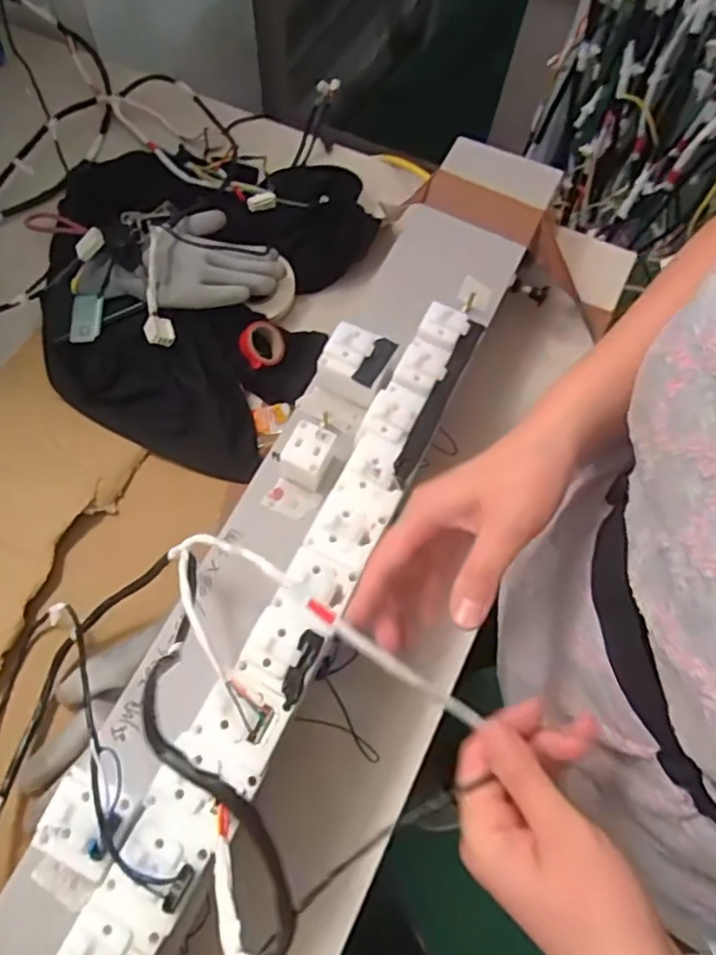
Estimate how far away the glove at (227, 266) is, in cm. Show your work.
Edges: (147, 268), (289, 268)
True size ≈ 14.0 cm
Size in pixels = 289 - 147 = 142 px
Focal length ≈ 640 px
Depth = focal length · true size / size in pixels = 640 · 14.0 / 142 = 63.1 cm
